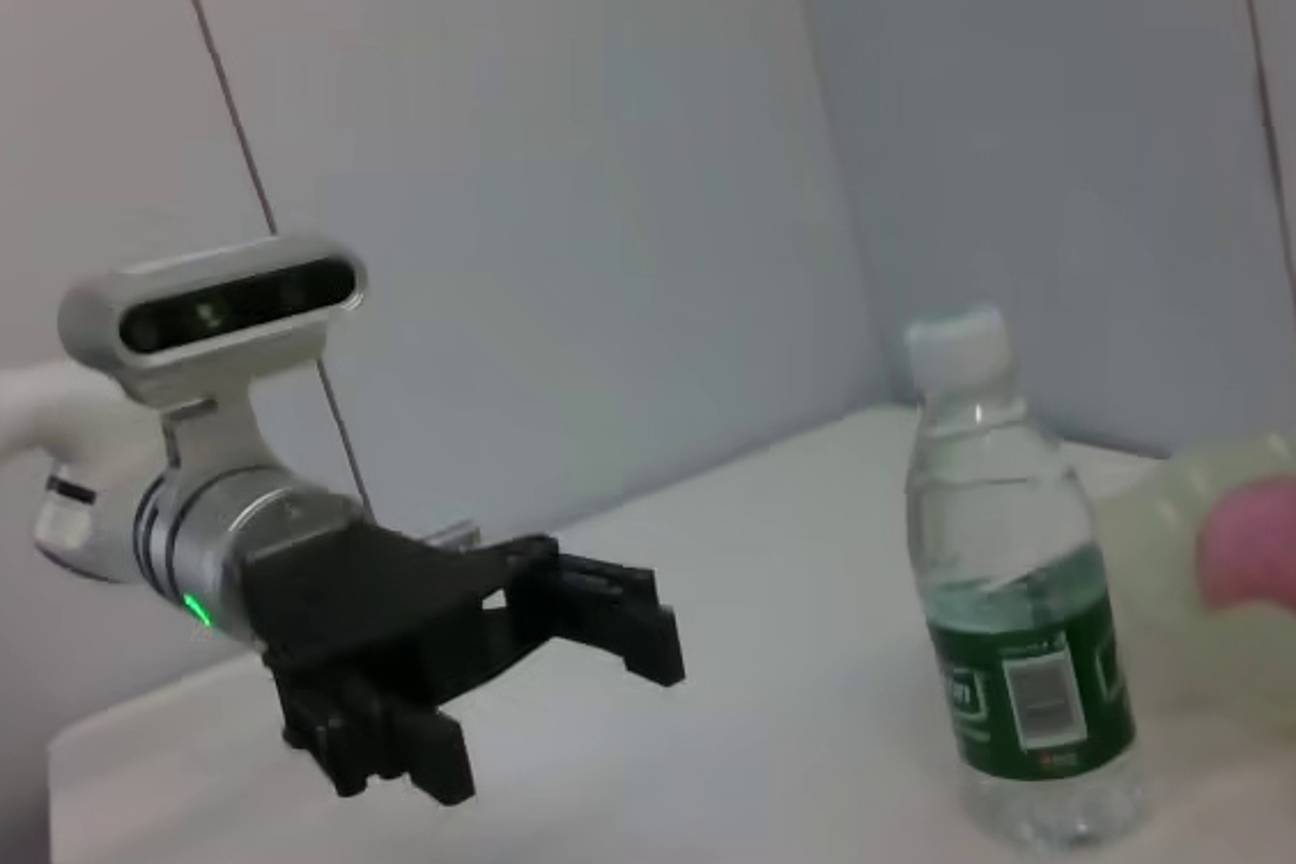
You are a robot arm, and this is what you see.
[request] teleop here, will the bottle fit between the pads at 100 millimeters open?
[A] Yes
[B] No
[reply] A
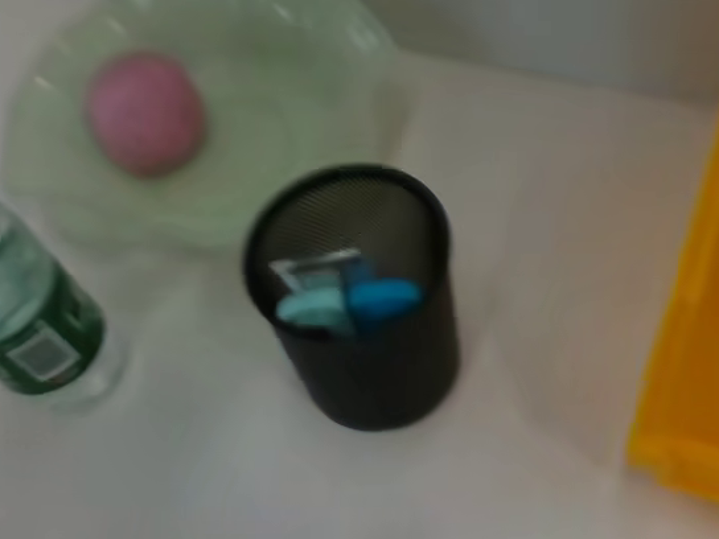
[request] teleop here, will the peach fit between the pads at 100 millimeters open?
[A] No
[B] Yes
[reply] B
